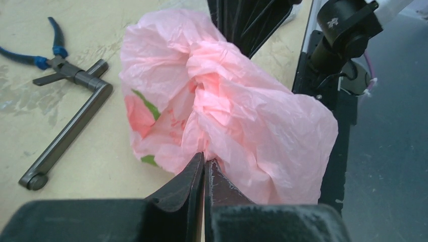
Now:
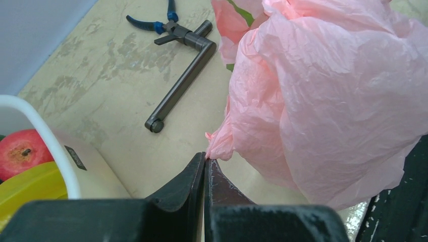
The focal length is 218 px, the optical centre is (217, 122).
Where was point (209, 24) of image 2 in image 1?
[104, 64]
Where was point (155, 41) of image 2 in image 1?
[35, 81]
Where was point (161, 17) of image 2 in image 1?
[45, 50]
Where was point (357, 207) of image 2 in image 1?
hidden
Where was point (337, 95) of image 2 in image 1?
hidden
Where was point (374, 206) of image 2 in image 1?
hidden
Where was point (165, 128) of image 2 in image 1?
[50, 182]
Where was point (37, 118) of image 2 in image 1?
out of view
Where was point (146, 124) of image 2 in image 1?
[21, 182]
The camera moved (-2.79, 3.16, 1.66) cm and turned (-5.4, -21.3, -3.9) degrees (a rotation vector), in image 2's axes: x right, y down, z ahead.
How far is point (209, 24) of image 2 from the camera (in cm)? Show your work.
In image 1: (104, 64)
Lens distortion: small
With the camera's turn undone = (104, 64) rotated by (5.4, 21.3, 3.9) degrees = (196, 44)
Disparity in y = 44 − 24 = 20 px
Pixels from centre = 44 − 122 = -78 px
Depth = (focal length × move down − pixels from centre × move ahead) / disparity = (218 × 3.16 − (-78) × 1.66) / 20 = (688.88 − (-129.48)) / 20 = 818.36 / 20 = 40.9 cm
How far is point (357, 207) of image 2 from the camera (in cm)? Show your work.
In image 1: hidden, so can't triangulate
Depth ≈ 26.8 cm
